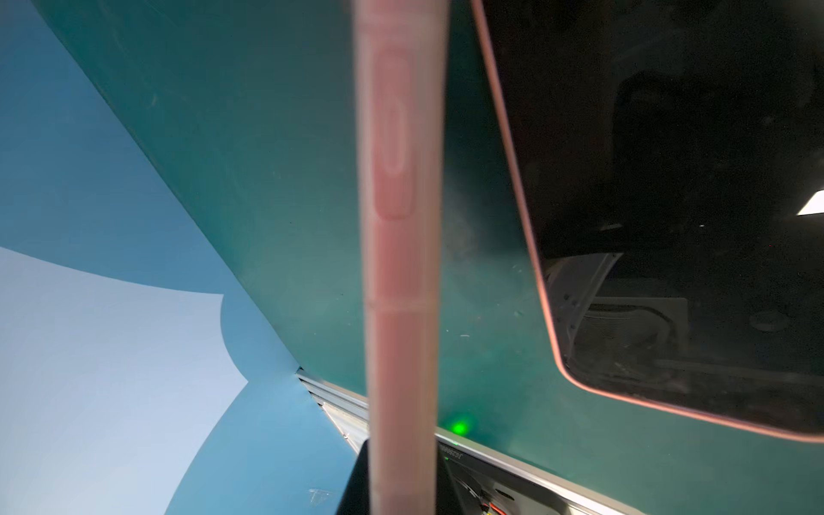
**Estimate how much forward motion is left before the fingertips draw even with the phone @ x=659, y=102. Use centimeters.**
about 1.1 centimeters

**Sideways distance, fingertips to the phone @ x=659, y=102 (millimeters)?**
right by 56 millimeters

